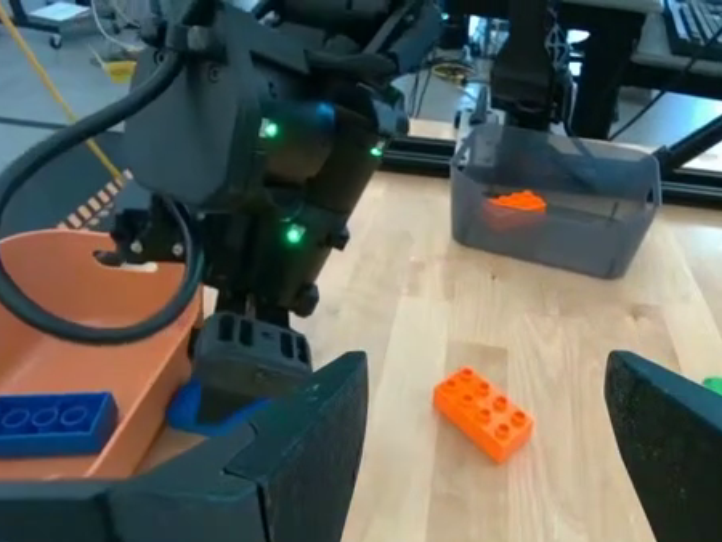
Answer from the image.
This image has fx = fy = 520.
Prompt: Between the orange block located at (478, 409) and the grey bin, which is at greater depth?
Response: The more distant is the grey bin.

Prompt: Tell me the width of the orange block located at (478, 409) in the real world.
Response: Best guess: 36 mm.

Prompt: Is the breadth of the grey bin smaller than 100 mm? (Y/N)
Response: N

